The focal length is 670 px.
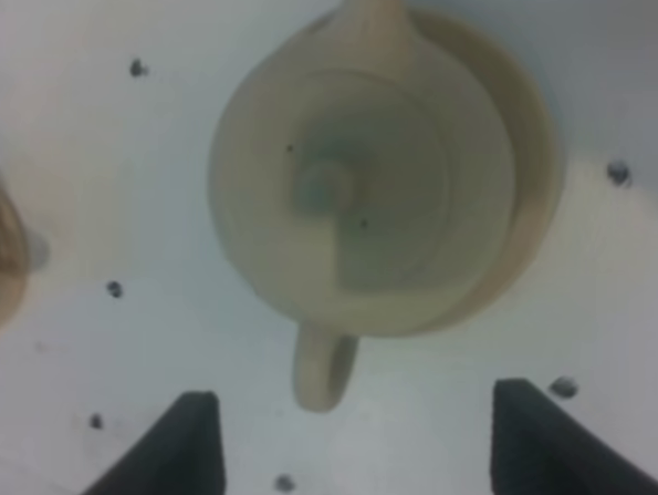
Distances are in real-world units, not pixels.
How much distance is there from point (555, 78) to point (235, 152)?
10.4 centimetres

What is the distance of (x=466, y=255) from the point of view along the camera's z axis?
185 mm

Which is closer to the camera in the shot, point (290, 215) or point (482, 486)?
point (290, 215)

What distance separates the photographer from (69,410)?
0.908 feet

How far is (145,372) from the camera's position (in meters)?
0.265

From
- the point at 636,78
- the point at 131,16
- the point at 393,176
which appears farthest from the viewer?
the point at 131,16

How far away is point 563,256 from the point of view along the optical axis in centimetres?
21.9

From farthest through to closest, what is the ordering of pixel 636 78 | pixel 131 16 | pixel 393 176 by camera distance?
pixel 131 16, pixel 636 78, pixel 393 176

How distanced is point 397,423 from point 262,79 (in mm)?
132

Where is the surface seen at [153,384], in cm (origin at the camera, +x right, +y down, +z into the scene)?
(-6.9, 5.4, 26.5)

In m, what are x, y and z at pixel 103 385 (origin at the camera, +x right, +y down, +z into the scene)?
(-0.090, 0.055, 0.271)

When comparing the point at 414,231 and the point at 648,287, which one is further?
the point at 648,287

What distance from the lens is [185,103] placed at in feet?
0.808

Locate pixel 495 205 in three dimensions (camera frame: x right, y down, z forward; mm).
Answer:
(46, -11, 184)

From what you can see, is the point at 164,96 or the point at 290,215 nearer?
the point at 290,215

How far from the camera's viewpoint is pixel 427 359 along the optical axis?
235mm

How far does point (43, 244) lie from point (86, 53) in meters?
0.076

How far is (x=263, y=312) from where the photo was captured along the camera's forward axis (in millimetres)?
249

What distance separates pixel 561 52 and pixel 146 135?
0.147m

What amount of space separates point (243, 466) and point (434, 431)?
2.96 inches

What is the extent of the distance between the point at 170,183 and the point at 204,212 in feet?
0.055

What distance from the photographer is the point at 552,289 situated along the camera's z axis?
22.2 centimetres

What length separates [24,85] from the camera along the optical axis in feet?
0.859
